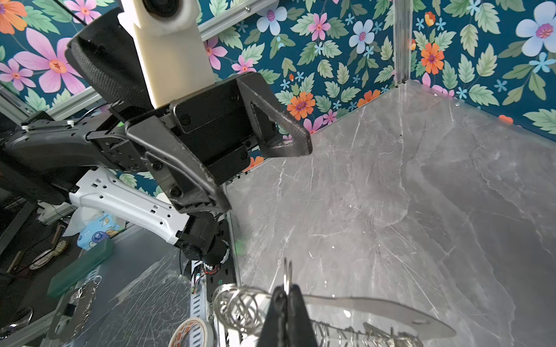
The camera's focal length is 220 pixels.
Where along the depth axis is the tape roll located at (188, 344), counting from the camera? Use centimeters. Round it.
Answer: About 46 cm.
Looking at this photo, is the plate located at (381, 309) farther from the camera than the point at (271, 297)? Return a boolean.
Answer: true
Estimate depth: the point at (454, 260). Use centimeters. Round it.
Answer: 37 cm or so.
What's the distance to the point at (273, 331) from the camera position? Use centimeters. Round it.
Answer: About 7 cm from the camera.
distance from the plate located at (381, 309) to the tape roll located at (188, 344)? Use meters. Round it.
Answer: My estimate is 0.39 m.
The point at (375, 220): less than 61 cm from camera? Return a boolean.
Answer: true
